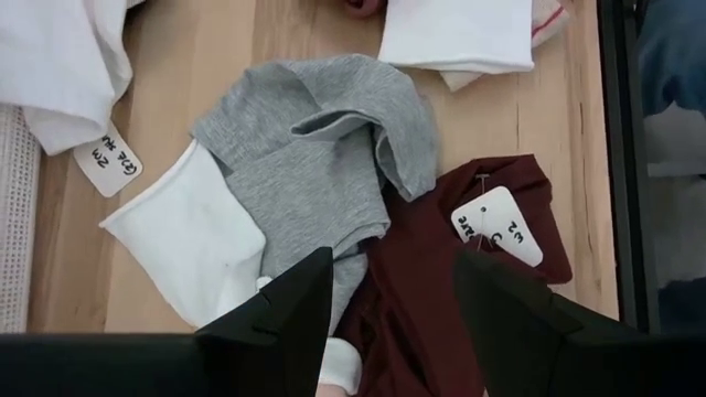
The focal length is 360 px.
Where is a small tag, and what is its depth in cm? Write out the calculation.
Position in the image: (108, 163)
Opposite edges: (87, 176), (129, 146)
Size in pixels = sqrt((129 - 87)^2 + (176 - 146)^2) = 52 px
True size ≈ 3.6 cm
Depth = focal length * true size / size in pixels = 360 * 3.6 / 52 = 24.9 cm
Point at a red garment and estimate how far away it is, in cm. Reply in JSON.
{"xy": [403, 326], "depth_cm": 17.3}
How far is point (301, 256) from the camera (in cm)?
20.1
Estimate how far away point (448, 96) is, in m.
0.231
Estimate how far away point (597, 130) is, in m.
0.218
